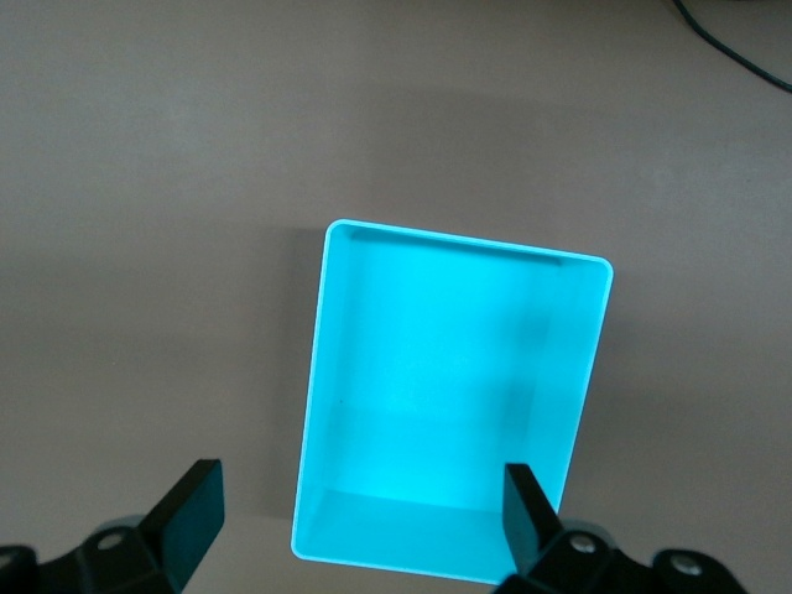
How far apart are the jaw tips and the bin near (446, 373)? Answer in m.
0.344 m

